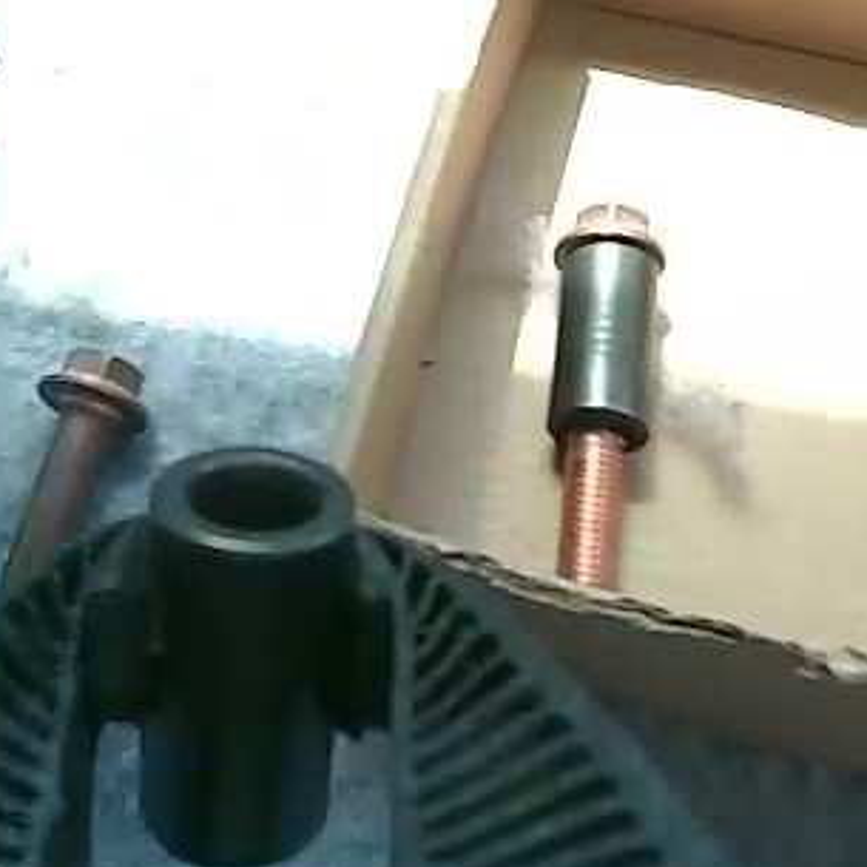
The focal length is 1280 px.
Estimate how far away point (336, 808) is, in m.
0.199
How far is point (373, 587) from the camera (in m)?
0.115
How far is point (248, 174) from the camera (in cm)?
26.4
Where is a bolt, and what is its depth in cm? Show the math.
Position in the image: (606, 257)
Edges: (553, 394), (649, 398)
Size in the image = sqrt((649 - 553)^2 + (398 - 394)^2) = 96 px
Real size ≈ 1.6 cm
Depth = focal length * real size / size in the image = 1280 * 1.6 / 96 = 21.3 cm
